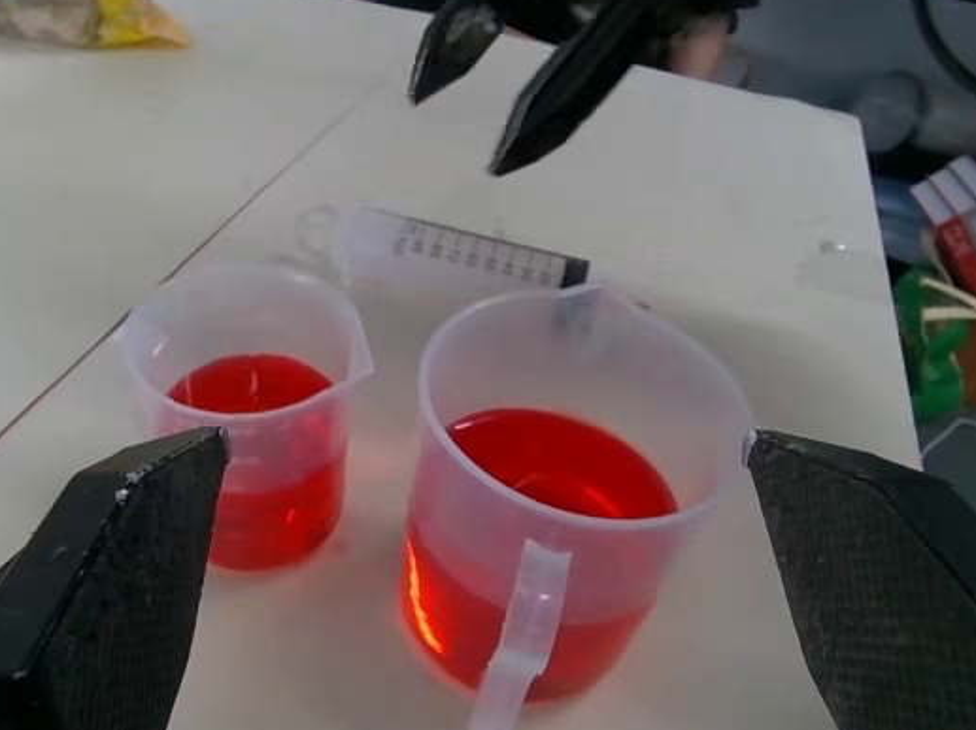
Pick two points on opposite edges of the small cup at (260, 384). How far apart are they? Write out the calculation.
True size ≈ 10.4 cm
Edges: (208, 269), (329, 535)
Size in pixels = √((329 − 208)² + (535 − 269)²) = 292 px
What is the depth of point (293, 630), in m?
0.26
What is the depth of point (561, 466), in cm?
25.8
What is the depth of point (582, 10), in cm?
26.1
